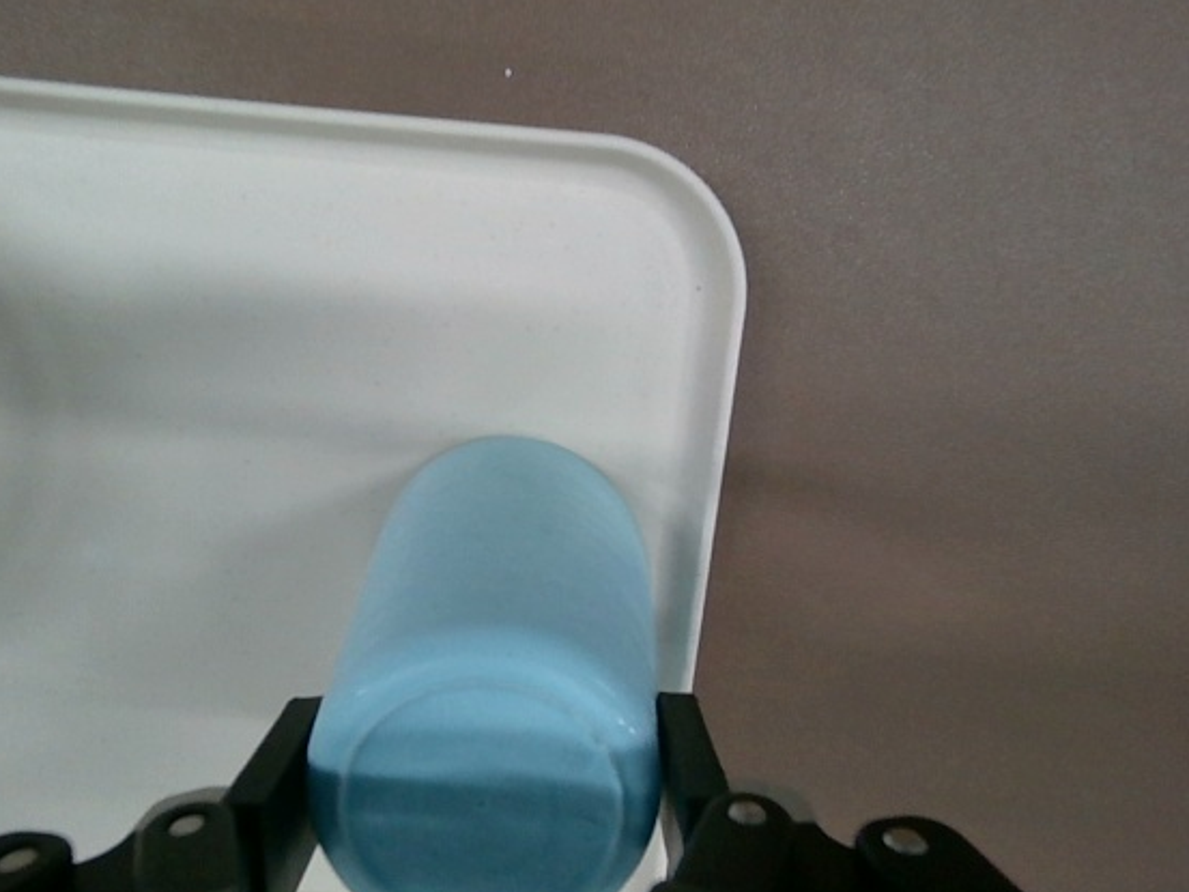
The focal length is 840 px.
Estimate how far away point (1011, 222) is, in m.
0.19
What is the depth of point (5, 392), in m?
0.20
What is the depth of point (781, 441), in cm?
20.1
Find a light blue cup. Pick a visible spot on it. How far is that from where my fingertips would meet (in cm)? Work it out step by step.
Where the fingertips would meet: pixel (494, 732), depth: about 16.4 cm
Light blue cup: pixel (484, 742), depth: about 12.6 cm
Forward = object depth - fingertip depth = 12.6 - 16.4 = -3.8 cm
Right of the fingertips: about 0.1 cm
Down from the fingertips: about -1.3 cm
Distance = sqrt(forward^2 + right^2 + down^2) = sqrt((-3.8)^2 + 0.1^2 + (-1.3)^2) = 4.0 cm
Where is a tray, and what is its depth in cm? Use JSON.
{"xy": [168, 334], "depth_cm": 19.3}
